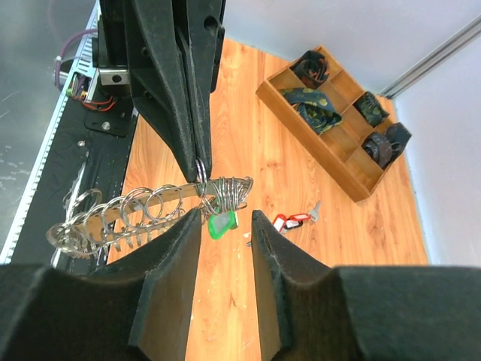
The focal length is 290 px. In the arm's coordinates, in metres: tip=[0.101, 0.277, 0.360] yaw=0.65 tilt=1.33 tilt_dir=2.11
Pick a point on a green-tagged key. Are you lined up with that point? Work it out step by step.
Green-tagged key: at (219, 223)
Going straight down, the gripper lands at: (138, 281)
Offset right in the image ≈ 0.009 m
Offset up in the image ≈ 0.006 m
Image right, in the arm's axes = (cos(yaw), sin(yaw)) = (cos(0.65), sin(0.65)) = (0.796, 0.605)
Image up, in the arm's axes = (-sin(yaw), cos(yaw)) = (-0.605, 0.796)
Move = offset right · image right + offset up · image up = 0.009 · (0.796, 0.605) + 0.006 · (-0.605, 0.796) = (0.004, 0.010) m
Goal = tip + move = (0.101, 0.277) + (0.004, 0.010) = (0.105, 0.287) m
Length of the move = √(0.004² + 0.010²) = 0.011 m
Lined up (within 0.02 m)? 0.011 < 0.02, so yes
